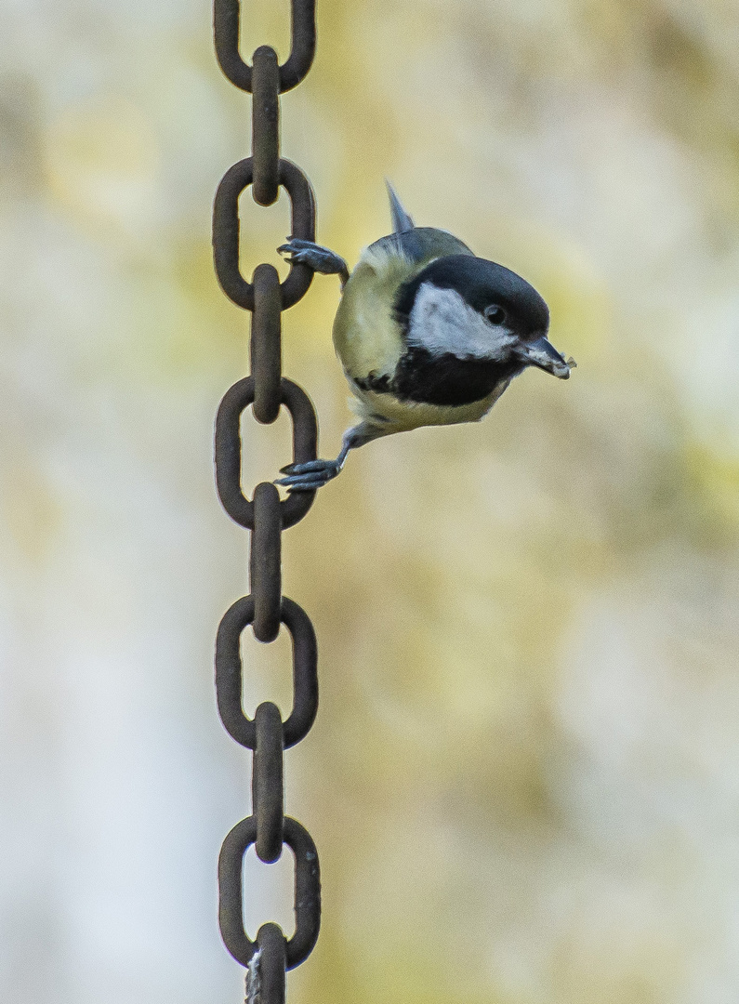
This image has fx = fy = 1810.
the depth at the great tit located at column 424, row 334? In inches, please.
14.7in
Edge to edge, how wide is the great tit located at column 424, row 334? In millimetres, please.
53mm
